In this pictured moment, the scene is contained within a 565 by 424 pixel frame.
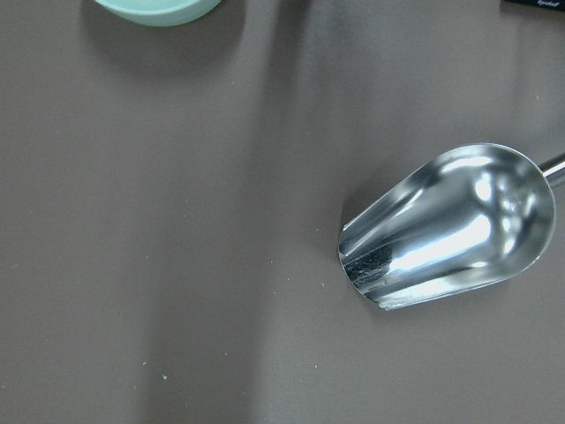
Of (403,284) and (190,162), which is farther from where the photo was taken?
(190,162)

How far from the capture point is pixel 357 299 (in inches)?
12.46

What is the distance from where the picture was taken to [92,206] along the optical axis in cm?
32.6

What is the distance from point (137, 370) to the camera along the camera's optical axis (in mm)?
318

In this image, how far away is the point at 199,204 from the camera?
0.323 m

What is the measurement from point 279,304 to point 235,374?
0.209ft

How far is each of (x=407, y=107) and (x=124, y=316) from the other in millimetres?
277

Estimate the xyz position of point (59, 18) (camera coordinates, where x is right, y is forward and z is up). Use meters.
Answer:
(-0.184, 0.333, 0.158)

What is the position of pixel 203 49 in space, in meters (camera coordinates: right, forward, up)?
(-0.065, 0.329, 0.130)

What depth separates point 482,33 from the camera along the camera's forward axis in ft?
1.061

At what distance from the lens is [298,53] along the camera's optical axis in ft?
1.072

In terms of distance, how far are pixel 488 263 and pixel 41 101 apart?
0.367 m

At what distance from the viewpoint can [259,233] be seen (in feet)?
1.053

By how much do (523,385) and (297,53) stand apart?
31.1 centimetres

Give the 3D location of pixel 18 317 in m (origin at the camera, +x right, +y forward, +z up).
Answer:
(-0.210, 0.323, -0.085)

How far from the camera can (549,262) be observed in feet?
1.028

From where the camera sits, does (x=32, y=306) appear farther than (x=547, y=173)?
Yes

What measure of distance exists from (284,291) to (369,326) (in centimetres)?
7.1

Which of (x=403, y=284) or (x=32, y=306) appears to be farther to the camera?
(x=32, y=306)

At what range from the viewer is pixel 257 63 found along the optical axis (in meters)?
0.327

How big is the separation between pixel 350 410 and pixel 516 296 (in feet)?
0.507
